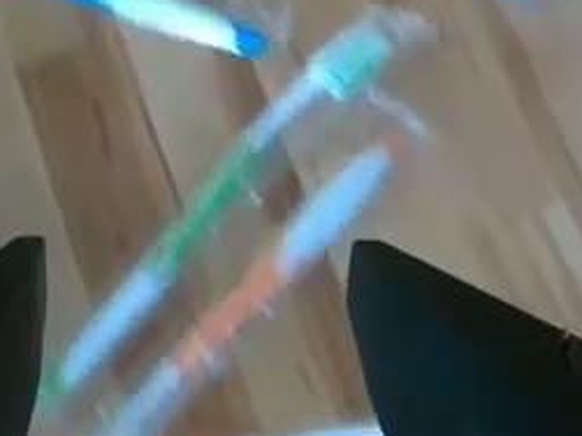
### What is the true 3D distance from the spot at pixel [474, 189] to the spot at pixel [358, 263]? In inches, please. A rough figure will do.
The 3D distance between the spot at pixel [474, 189] and the spot at pixel [358, 263] comes to 8 in.

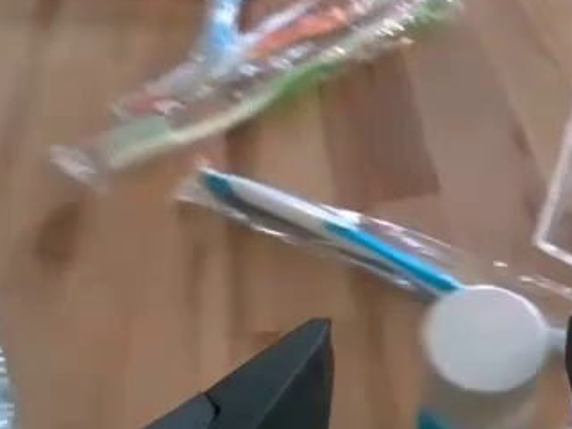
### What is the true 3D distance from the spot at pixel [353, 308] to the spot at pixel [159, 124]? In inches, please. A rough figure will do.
The 3D distance between the spot at pixel [353, 308] and the spot at pixel [159, 124] comes to 5 in.

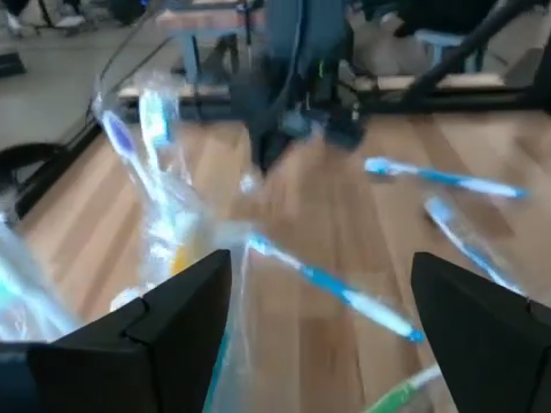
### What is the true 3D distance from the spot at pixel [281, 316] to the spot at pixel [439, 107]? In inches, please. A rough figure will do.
The 3D distance between the spot at pixel [281, 316] and the spot at pixel [439, 107] comes to 19 in.

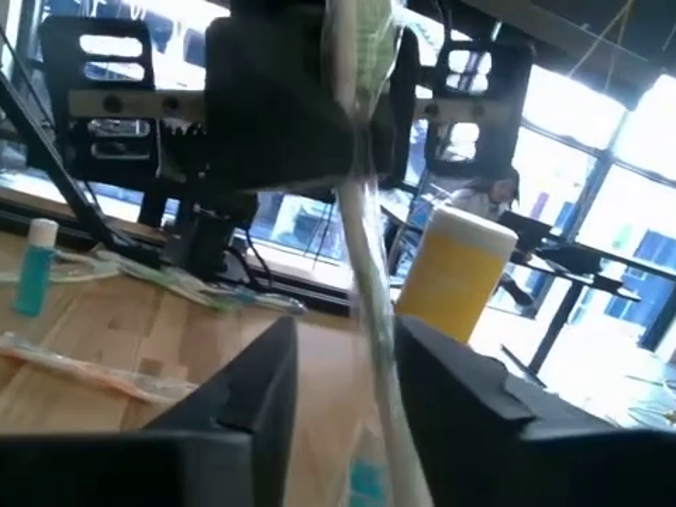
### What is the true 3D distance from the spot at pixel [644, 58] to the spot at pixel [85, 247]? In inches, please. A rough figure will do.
The 3D distance between the spot at pixel [644, 58] and the spot at pixel [85, 247] comes to 171 in.

